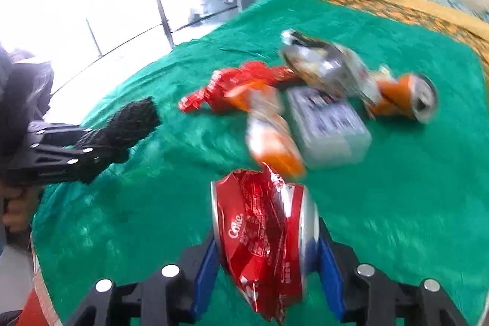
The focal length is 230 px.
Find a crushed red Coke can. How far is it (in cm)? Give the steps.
Position in the image: (266, 226)
Endpoints: (221, 256), (318, 234)
Size in pixels = √((318 - 221)² + (256 - 234)²) = 99 px
Physical size ≈ 4.4 cm
Distance from the camera = focal length · physical size / size in pixels = 230 · 4.4 / 99 = 10.2 cm
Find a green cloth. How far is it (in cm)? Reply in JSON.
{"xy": [418, 211], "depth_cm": 16.0}
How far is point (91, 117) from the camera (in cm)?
32.2
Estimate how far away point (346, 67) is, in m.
0.176
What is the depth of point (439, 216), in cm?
15.3
